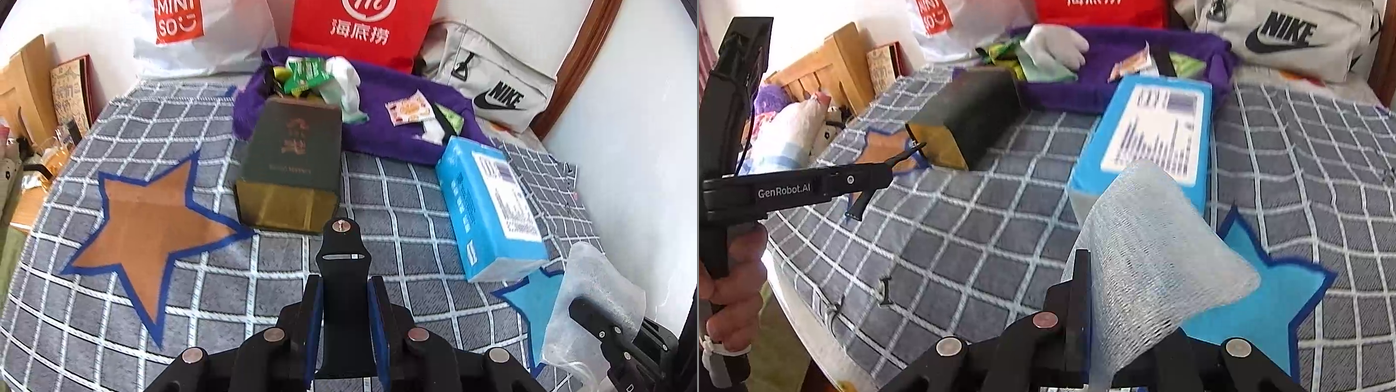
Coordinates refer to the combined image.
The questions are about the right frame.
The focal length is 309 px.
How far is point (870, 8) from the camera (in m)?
0.672
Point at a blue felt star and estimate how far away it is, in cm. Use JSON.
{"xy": [1247, 309], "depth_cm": 17.4}
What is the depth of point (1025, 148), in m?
0.322
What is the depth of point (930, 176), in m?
0.308
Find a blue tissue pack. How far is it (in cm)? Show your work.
Position in the image: (1151, 134)
Edges: (1083, 149), (1211, 149)
Span in the image = 1211 - 1083 = 128 px
True span ≈ 9.4 cm
Depth = focal length × true span / span in the image = 309 × 9.4 / 128 = 22.7 cm
